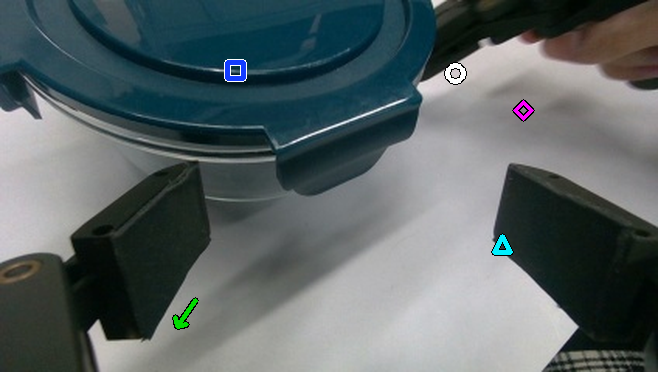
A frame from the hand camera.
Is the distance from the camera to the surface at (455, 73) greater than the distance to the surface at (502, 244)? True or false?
true
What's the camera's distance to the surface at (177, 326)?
Close to 116 millimetres.
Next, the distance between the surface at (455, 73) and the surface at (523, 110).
Estimated: 49 millimetres.
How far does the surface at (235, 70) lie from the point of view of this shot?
It's about 97 millimetres away.
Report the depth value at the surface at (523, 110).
I'd say 212 millimetres.
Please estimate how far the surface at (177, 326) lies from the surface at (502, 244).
That's roughly 109 millimetres.
